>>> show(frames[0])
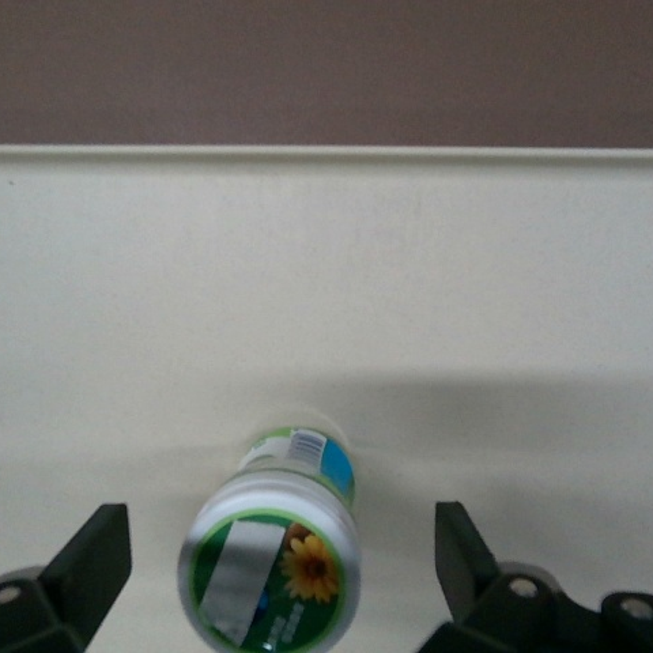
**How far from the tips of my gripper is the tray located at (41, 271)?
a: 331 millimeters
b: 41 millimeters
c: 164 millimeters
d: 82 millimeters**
c

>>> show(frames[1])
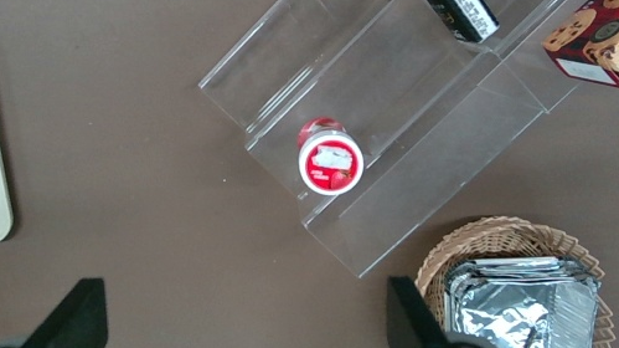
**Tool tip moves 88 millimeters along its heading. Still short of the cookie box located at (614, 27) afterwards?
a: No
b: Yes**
b

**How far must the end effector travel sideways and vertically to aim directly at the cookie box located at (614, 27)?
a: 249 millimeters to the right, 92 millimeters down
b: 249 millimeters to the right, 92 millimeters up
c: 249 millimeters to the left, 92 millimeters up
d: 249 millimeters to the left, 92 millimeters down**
b

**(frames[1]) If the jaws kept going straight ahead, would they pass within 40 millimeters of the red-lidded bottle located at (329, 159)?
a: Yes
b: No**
b

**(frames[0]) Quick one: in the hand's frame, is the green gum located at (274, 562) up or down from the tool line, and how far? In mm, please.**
16 millimeters down

